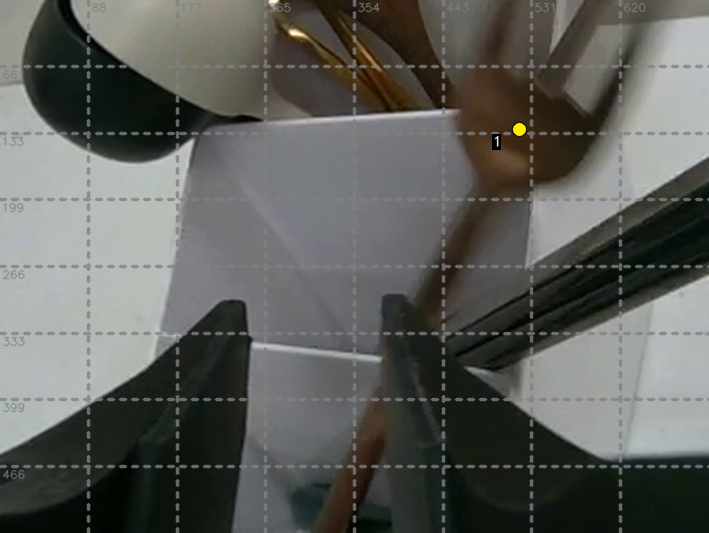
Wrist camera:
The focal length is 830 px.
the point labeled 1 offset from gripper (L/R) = right by 40 mm
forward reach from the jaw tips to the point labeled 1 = 35 mm
